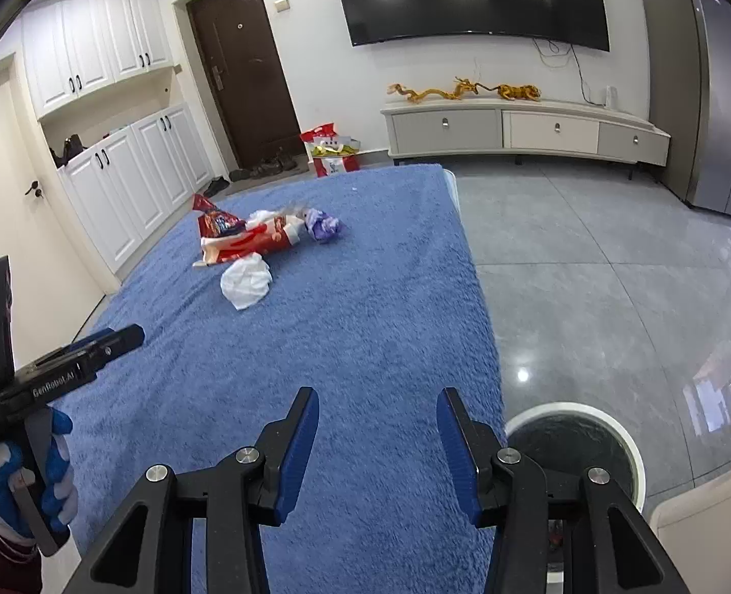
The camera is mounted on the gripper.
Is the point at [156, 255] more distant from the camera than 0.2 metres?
Yes.
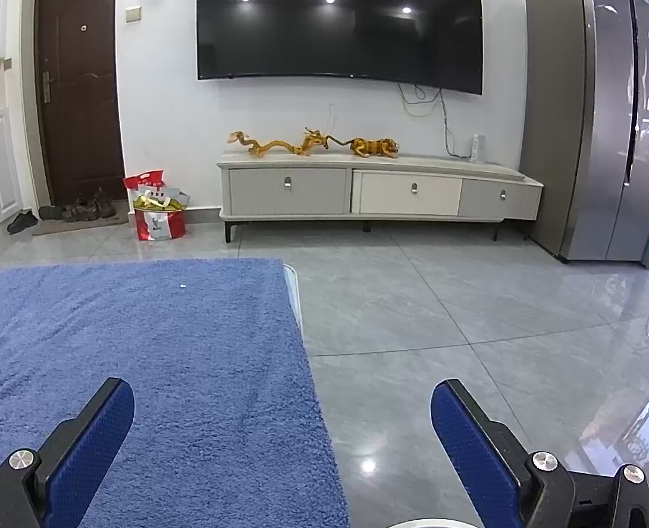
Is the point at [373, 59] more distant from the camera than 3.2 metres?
No.
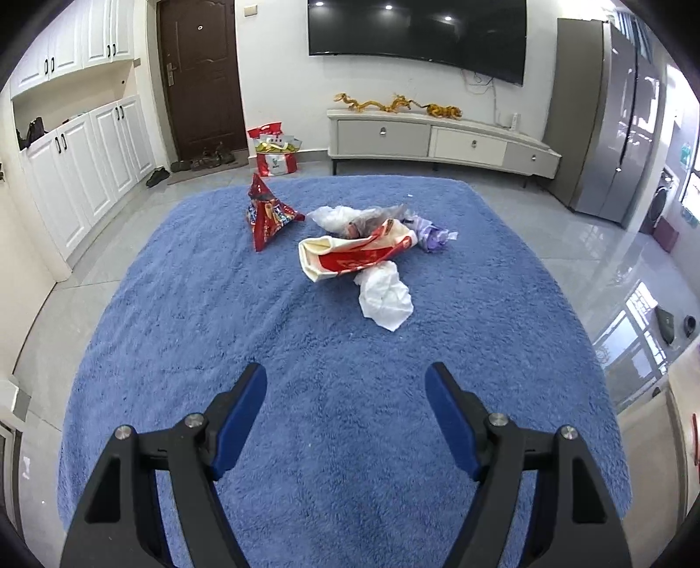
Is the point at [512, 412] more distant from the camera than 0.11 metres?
Yes.
